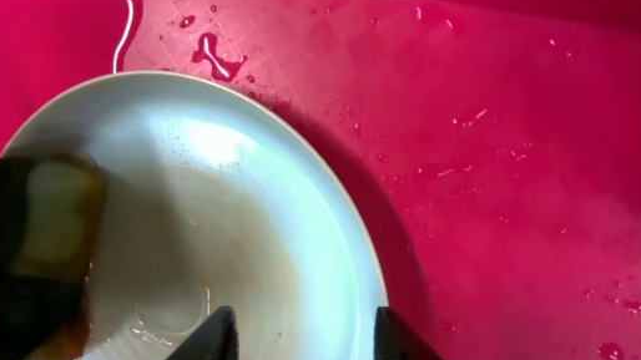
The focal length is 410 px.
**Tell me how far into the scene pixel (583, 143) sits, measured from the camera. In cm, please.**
13

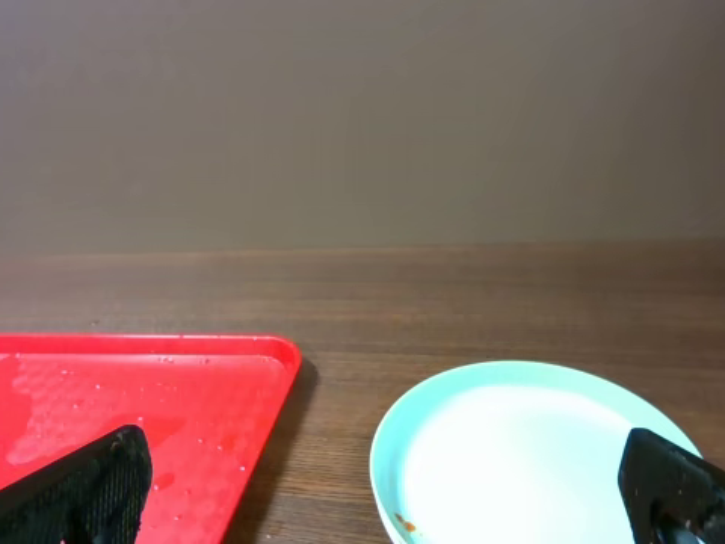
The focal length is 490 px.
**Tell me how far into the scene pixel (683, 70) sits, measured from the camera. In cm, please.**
48

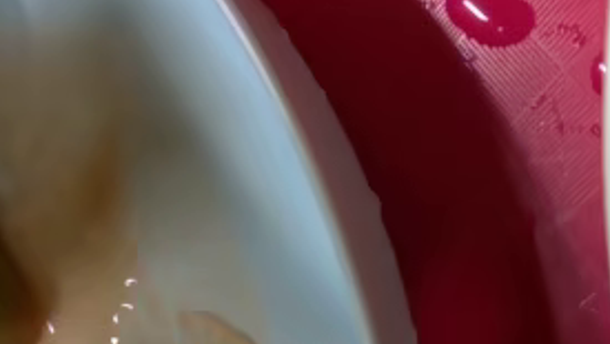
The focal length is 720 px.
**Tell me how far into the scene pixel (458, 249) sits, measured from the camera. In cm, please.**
9

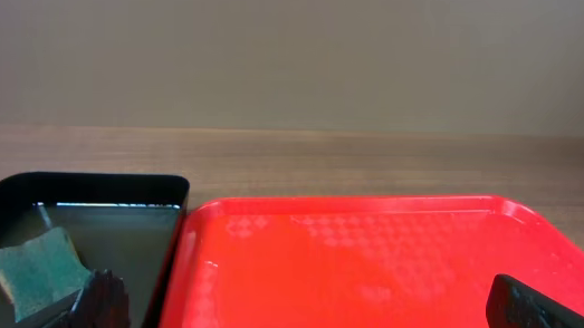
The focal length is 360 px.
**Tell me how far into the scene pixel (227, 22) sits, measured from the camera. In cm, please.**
54

